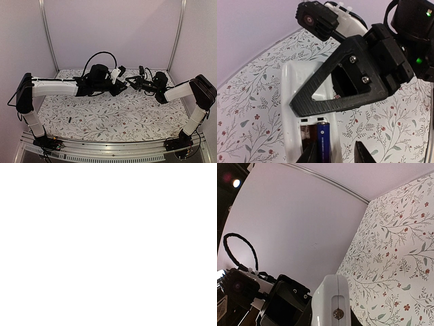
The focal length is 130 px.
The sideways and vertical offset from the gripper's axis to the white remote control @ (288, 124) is 3.7cm left and 1.8cm up.
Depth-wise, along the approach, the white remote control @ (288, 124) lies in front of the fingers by 0.7cm.
